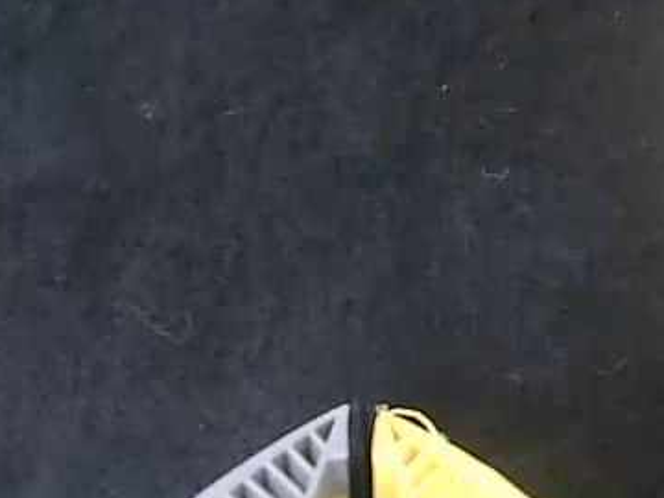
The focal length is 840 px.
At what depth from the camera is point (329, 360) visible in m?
0.142

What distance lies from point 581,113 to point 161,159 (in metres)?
0.074

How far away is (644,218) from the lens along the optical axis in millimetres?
137

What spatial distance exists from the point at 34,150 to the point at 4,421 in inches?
1.88

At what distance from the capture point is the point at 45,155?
155mm

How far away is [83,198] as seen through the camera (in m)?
0.153

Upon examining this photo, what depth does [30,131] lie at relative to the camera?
0.157 m

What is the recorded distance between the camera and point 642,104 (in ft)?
0.460

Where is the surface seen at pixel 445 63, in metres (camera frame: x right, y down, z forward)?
(0.020, -0.032, 0.147)

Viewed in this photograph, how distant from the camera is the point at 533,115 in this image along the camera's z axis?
14.3 centimetres

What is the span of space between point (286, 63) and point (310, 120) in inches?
0.45

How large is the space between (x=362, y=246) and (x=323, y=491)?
48mm

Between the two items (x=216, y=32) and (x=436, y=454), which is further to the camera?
(x=216, y=32)

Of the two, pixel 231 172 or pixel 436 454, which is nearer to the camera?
pixel 436 454

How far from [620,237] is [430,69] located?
0.044 metres

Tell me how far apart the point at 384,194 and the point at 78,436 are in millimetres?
67

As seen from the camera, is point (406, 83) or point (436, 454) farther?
point (406, 83)

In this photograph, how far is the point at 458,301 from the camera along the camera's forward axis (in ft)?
0.458

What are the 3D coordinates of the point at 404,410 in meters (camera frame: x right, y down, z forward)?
(0.012, 0.027, 0.138)

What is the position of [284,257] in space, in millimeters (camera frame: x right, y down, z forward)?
(-8, 1, 146)

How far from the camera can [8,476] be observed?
0.147 metres
